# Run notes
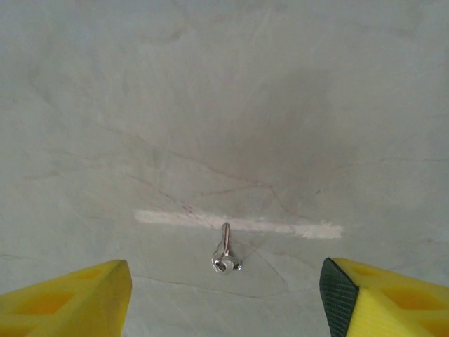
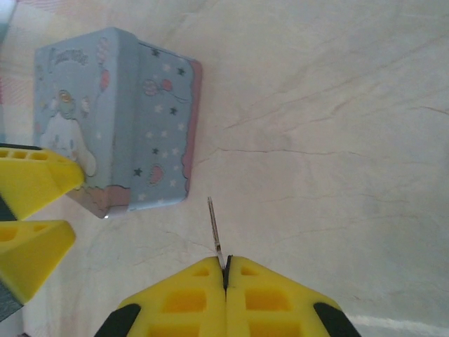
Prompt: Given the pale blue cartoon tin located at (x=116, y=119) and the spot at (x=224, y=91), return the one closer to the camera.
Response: The pale blue cartoon tin located at (x=116, y=119)

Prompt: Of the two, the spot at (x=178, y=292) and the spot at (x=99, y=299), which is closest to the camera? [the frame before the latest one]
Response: The spot at (x=99, y=299)

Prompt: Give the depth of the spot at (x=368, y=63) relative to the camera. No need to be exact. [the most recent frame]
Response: 6 inches

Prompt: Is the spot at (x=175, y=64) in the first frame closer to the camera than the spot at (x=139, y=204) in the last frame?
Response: Yes

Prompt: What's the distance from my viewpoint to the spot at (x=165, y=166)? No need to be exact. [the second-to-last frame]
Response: 6 inches

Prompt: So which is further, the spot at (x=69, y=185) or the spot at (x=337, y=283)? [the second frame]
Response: The spot at (x=69, y=185)

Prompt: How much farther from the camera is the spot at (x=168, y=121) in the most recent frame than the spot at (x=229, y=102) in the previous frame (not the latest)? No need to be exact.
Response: 3 inches

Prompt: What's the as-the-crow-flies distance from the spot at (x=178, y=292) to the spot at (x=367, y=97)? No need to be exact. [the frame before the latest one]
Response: 6 inches

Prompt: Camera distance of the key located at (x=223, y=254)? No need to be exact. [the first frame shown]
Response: 6 inches

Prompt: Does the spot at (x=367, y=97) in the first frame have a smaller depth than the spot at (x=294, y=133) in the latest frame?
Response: Yes

